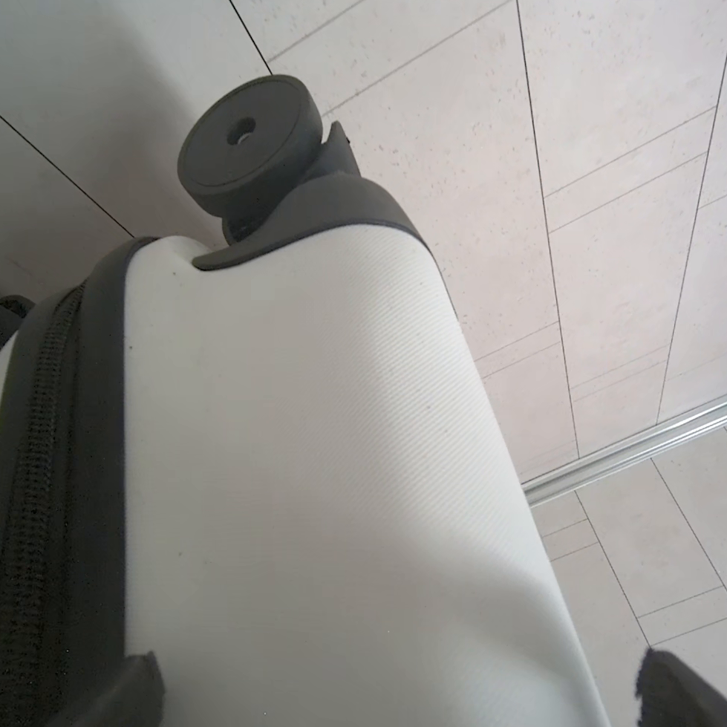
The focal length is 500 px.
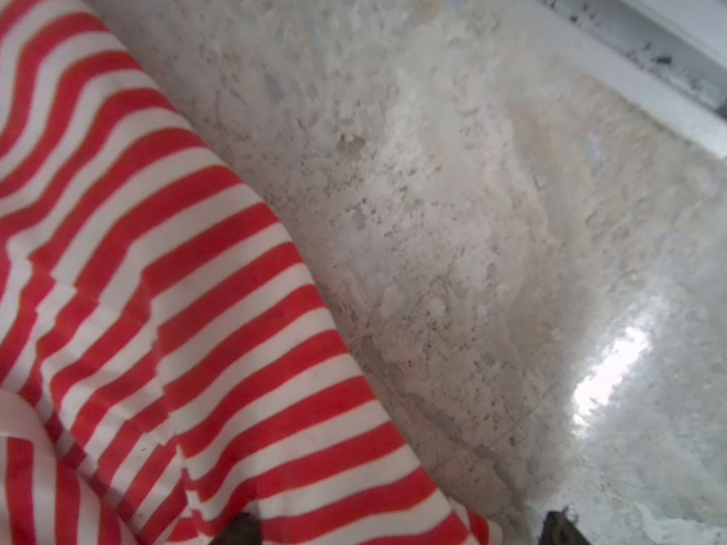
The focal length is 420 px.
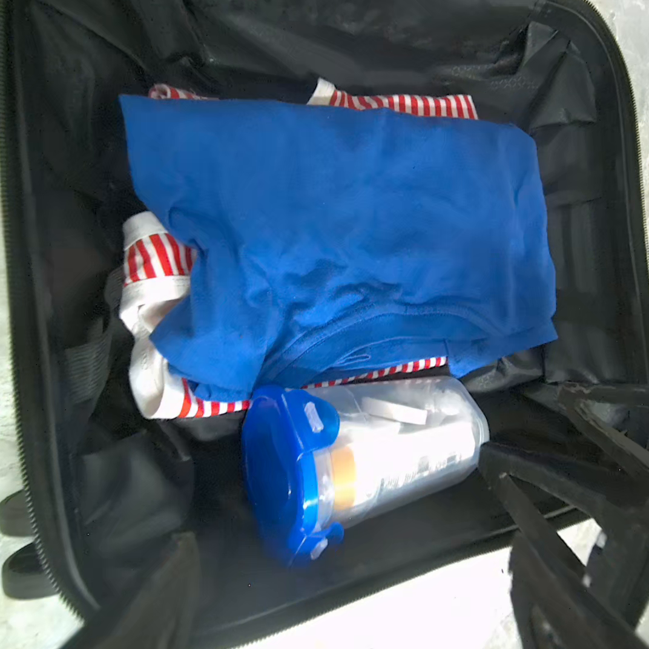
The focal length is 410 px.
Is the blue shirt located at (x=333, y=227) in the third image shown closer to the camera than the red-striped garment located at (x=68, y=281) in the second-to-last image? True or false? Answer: False.
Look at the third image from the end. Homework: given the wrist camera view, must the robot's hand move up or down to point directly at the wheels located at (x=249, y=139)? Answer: Up.
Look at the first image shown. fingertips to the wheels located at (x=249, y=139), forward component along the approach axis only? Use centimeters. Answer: 14.2 cm.
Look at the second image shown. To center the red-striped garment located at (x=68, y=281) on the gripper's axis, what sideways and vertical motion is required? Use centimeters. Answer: 6.5 cm to the left, then 5.1 cm up.
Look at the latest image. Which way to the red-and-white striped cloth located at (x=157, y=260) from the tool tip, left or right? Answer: Left.
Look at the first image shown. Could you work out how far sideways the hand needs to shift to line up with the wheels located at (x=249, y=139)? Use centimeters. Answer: 5.1 cm to the left.
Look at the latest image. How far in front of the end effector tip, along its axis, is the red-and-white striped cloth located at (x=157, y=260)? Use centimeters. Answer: 15.0 cm.
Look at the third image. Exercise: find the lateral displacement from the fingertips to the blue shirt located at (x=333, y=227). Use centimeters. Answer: 1.1 cm to the left.
